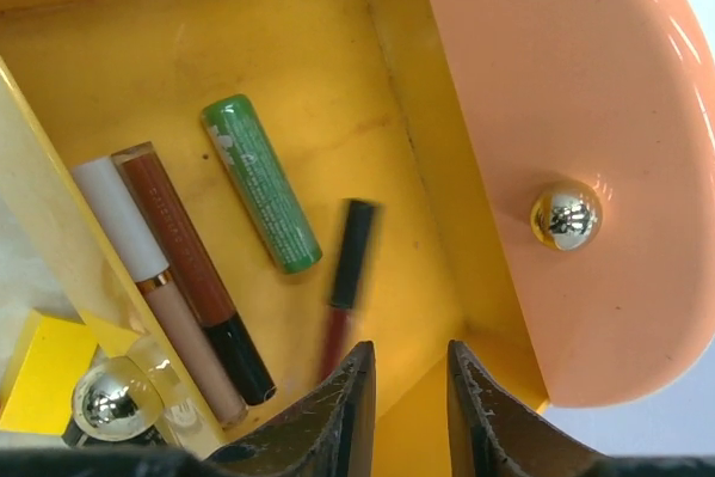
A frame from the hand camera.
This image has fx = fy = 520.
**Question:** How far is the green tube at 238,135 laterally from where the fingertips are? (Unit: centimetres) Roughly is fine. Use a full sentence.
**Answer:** The left/right gap between the gripper fingers and the green tube at 238,135 measures 6 centimetres to the left.

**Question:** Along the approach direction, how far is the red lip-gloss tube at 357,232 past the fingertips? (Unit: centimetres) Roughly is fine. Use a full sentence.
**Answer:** Projected onto the approach axis, the distance from the fingertips to the red lip-gloss tube at 357,232 comes to 7 centimetres.

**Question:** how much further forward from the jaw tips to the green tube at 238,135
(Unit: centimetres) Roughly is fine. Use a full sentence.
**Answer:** In the pointing direction, the distance still to close between the jaws and the green tube at 238,135 is 8 centimetres.

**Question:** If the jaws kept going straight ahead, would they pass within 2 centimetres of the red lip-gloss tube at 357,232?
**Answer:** no

